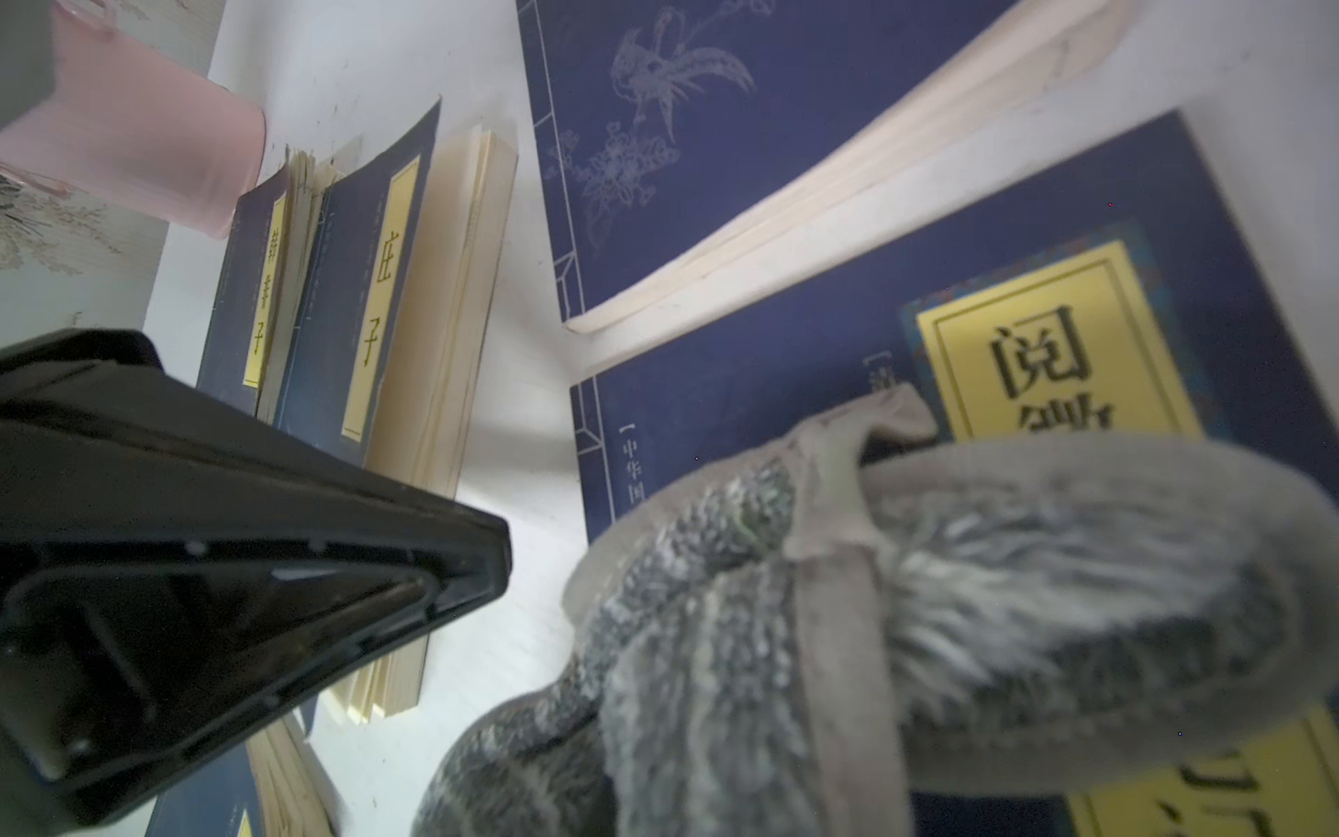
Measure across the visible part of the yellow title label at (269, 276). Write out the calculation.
Actual size ≈ 8.5 cm
Edges: (251, 386), (283, 194)
Apparent size = sqrt((283 - 251)^2 + (386 - 194)^2) = 195 px
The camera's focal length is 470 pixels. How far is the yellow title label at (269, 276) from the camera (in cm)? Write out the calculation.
Depth = focal length * actual size / apparent size = 470 * 8.5 / 195 = 20.5 cm
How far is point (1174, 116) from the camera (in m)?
0.08
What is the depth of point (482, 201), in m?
0.17
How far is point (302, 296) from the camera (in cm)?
20.9
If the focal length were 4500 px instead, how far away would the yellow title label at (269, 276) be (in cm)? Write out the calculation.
Depth = focal length * actual size / apparent size = 4500 * 8.5 / 195 = 196.2 cm
